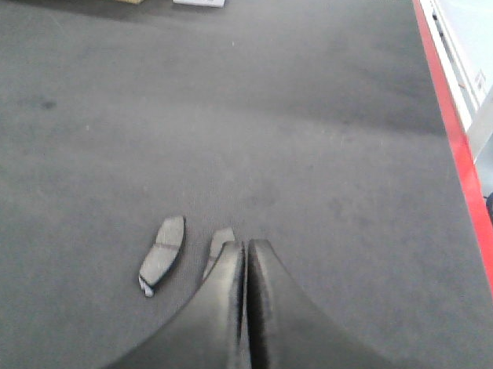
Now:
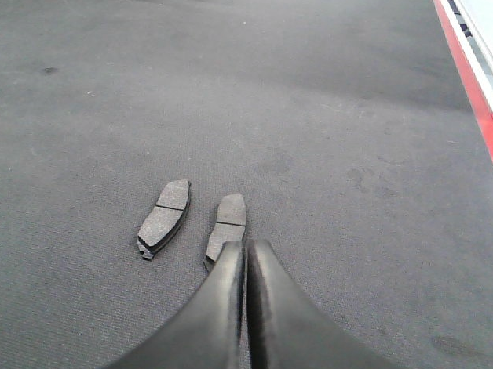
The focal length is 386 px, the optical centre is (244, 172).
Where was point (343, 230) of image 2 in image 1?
[323, 261]
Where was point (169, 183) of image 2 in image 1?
[166, 220]
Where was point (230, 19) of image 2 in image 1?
[219, 41]
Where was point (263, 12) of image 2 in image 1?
[251, 31]
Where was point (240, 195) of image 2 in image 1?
[230, 229]
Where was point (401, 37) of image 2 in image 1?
[382, 55]
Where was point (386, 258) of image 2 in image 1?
[361, 286]
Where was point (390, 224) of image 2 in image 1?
[365, 253]
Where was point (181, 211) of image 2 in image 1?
[178, 247]
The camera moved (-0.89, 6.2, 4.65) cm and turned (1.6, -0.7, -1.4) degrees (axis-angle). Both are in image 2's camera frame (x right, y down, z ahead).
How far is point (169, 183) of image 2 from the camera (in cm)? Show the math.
In image 1: (166, 220)
Lens distortion: small
With the camera's turn undone = (166, 220) rotated by (-1.6, 0.7, 1.4) degrees = (169, 229)
Parallax in y = 229 - 183 = 46 px
Pixels from centre = 229 - 172 = 57 px
Depth = (focal length * move down - pixels from centre * move ahead) / parallax = (386 * 6.2 - 57 * 4.65) / 46 = (2393.2 - 265.05) / 46 = 2128.15 / 46 = 46.3 cm
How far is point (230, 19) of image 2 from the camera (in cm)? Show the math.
In image 1: (219, 41)
Lens distortion: small
With the camera's turn undone = (219, 41) rotated by (-1.6, 0.7, 1.4) degrees = (227, 52)
Parallax in y = 52 - 19 = 33 px
Pixels from centre = 52 - 172 = -120 px
Depth = (focal length * move down - pixels from centre * move ahead) / parallax = (386 * 6.2 - (-120) * 4.65) / 33 = (2393.2 - (-558)) / 33 = 2951.2 / 33 = 89.4 cm
